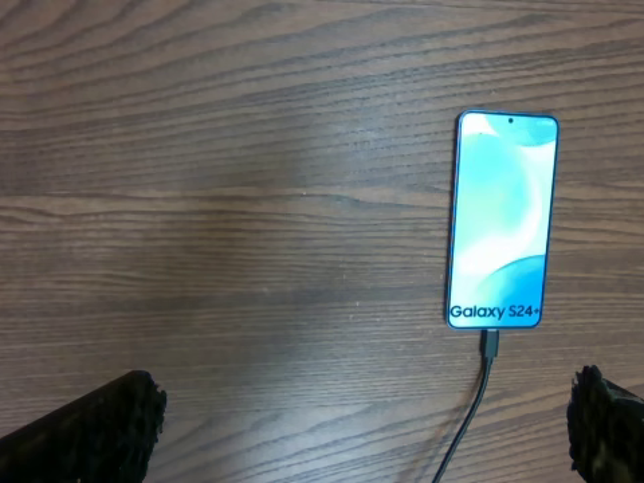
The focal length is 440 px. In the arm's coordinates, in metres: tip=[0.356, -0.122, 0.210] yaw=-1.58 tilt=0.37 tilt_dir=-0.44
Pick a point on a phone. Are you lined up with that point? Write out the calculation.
Phone: at (506, 141)
Going straight down, the gripper lands at: (319, 252)
Offset right in the picture ≈ 0.131 m
Offset up in the picture ≈ 0.080 m
Picture right, in the arm's axes = (cos(yaw), sin(yaw)) = (cos(-1.58), sin(-1.58)) = (-0.009, -1.000)
Picture up, in the arm's axes = (-sin(yaw), cos(yaw)) = (1.000, -0.009)
Move = offset right · picture right + offset up · picture up = 0.131 · (-0.009, -1.000) + 0.080 · (1.000, -0.009) = (0.079, -0.132) m
Goal = tip + move = (0.356, -0.122) + (0.079, -0.132) = (0.435, -0.254) m
Distance to move = √(0.079² + (-0.132)²) = 0.154 m
Lined up (within 0.02 m)? 0.154 ≥ 0.02, so no
